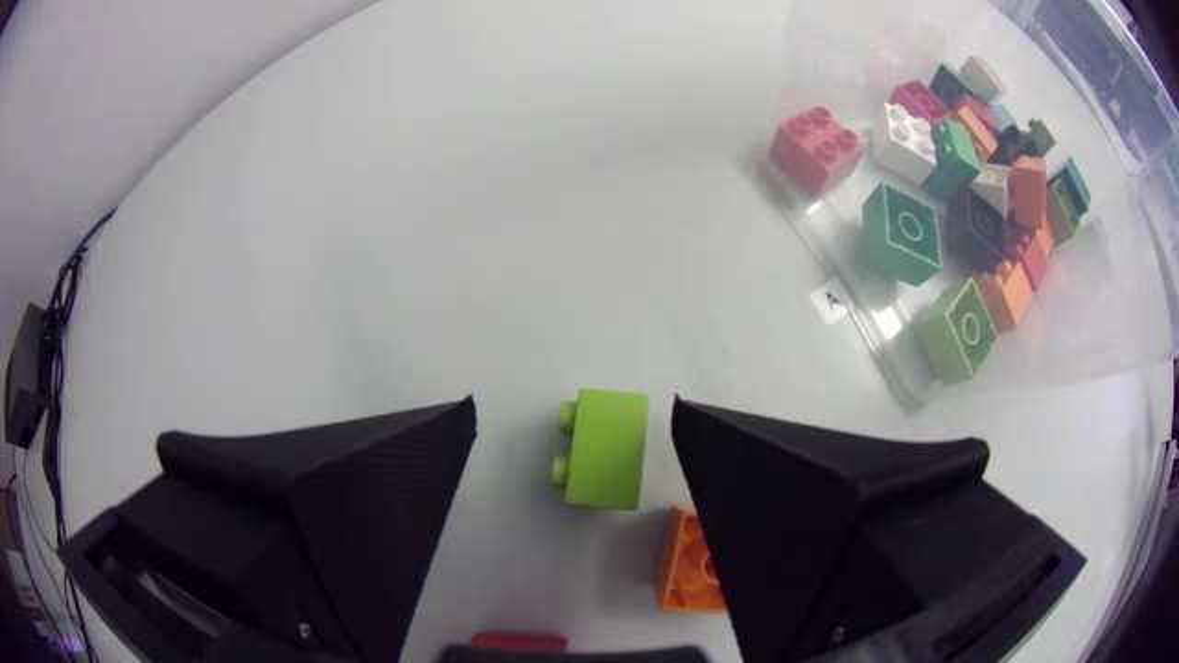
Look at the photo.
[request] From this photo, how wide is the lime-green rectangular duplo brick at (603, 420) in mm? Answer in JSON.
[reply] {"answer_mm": 19}
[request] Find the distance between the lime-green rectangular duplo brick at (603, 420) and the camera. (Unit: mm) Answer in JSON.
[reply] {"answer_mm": 105}
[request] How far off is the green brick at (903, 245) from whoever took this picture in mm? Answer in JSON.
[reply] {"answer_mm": 127}
